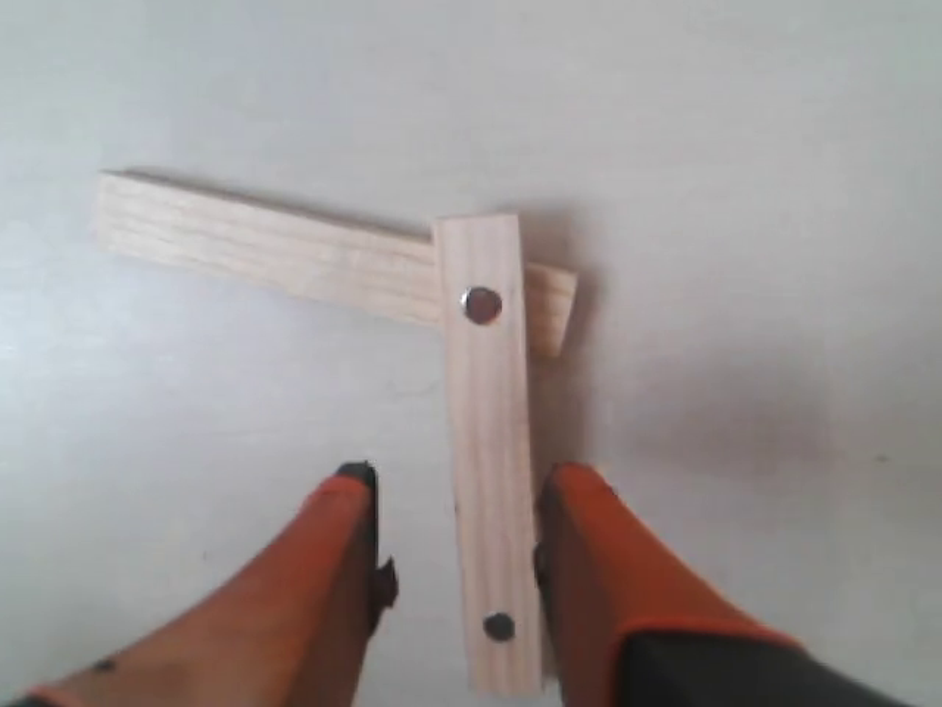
1. Quick one: is the plain stick at 273,248 leftward of the tool tip? Yes or no?
Yes
2. What is the lateral distance, with direction, from the gripper tips to the holed stick at 486,444?
Right: 0.4 cm
3. Determine the vertical component, in the gripper camera image, of the plain stick at 273,248's offset from the gripper's pointing line.
Up: 3.2 cm
